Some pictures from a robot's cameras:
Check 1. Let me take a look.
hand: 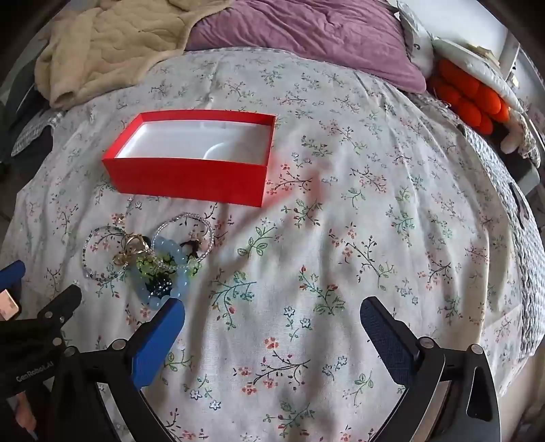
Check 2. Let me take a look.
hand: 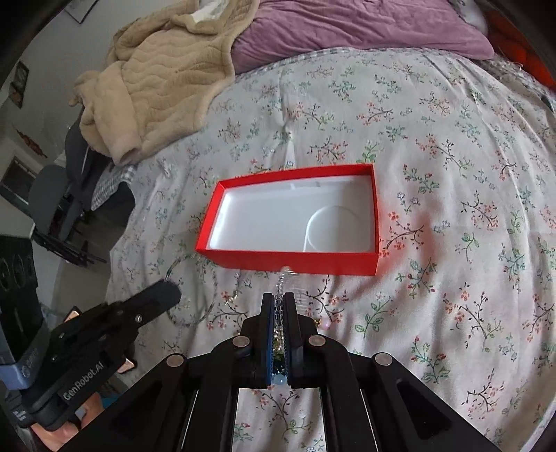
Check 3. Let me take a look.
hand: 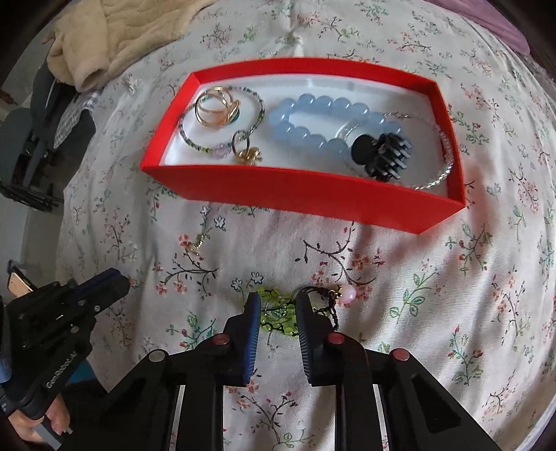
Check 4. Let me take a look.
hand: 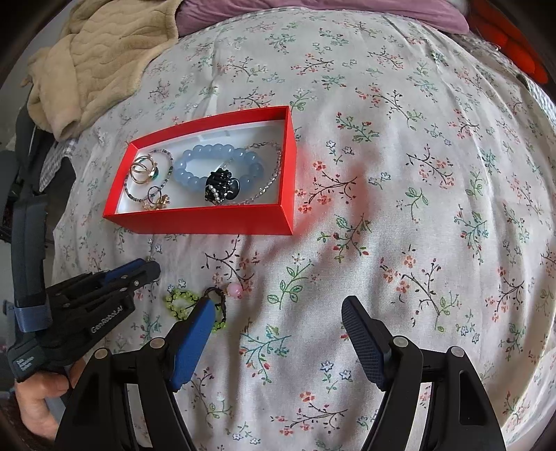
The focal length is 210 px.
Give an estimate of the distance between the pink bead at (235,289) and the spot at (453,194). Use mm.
220 millimetres
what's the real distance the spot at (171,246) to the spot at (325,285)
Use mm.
152 millimetres
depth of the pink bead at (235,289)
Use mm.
174 millimetres
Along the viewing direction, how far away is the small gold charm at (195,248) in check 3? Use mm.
152 millimetres
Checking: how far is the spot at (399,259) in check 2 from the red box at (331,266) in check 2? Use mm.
74 millimetres
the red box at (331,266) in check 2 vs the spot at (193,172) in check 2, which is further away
The spot at (193,172) in check 2
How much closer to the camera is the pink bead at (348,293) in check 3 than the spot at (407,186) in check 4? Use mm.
33 millimetres
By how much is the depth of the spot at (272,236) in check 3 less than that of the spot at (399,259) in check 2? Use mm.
46 millimetres
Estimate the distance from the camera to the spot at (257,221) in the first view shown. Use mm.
206 millimetres
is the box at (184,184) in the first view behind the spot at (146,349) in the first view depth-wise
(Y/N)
Y
